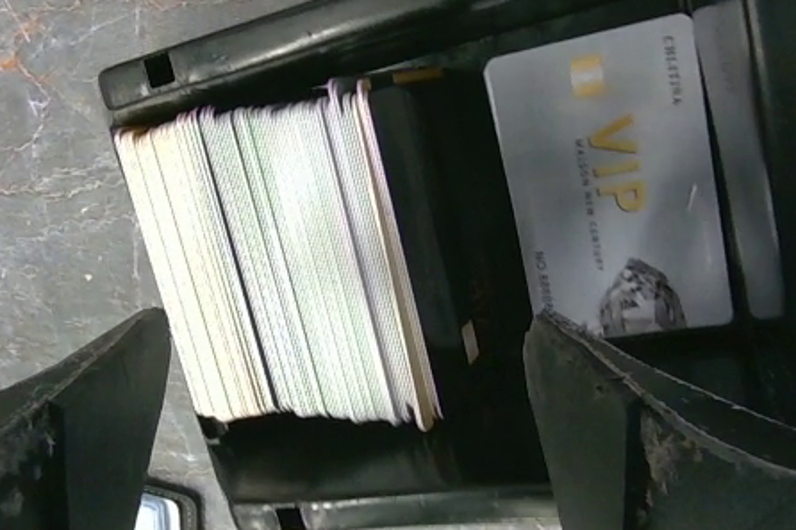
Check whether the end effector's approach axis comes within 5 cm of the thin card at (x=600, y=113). No
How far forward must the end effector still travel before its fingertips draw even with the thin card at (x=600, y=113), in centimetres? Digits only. 6.9
